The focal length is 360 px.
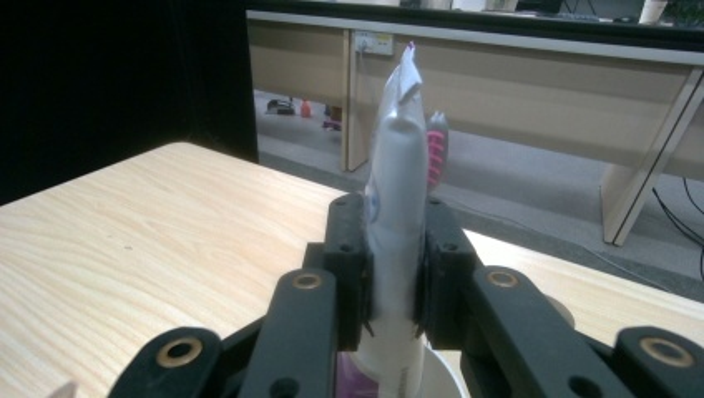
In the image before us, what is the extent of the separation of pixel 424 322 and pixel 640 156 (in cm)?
147.1

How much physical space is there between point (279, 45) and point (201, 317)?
5.256 feet

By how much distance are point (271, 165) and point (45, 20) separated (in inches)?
40.13

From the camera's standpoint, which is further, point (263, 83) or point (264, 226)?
point (263, 83)

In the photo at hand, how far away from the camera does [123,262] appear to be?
32.9 centimetres

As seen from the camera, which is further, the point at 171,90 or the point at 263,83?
the point at 263,83

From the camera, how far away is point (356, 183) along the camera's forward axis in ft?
5.62

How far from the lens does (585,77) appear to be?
1163 mm

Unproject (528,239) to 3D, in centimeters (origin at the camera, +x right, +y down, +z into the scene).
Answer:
(68.6, 15.7, 139.1)

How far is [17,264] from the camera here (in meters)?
0.32

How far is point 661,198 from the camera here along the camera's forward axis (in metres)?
1.61

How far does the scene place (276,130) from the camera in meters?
2.25

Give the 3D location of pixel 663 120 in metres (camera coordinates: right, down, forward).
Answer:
(0.972, -0.246, 1.116)

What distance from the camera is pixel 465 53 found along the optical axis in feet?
4.30

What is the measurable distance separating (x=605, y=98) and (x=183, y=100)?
1490 millimetres

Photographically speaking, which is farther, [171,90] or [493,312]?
[171,90]

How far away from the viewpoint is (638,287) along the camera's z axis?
1.032 feet
